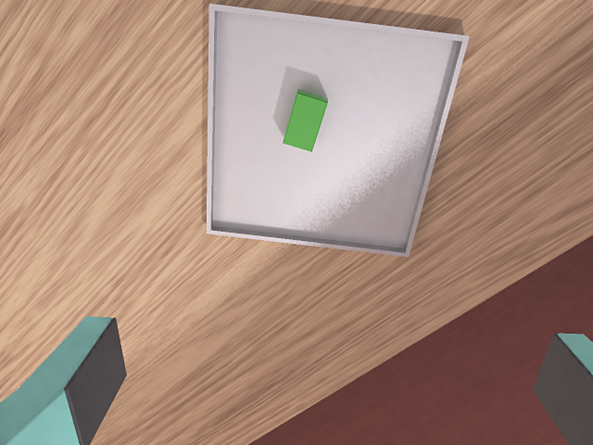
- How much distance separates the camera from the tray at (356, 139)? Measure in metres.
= 0.383
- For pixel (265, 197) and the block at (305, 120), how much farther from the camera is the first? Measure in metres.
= 0.058
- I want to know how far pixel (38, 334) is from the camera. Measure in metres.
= 0.513
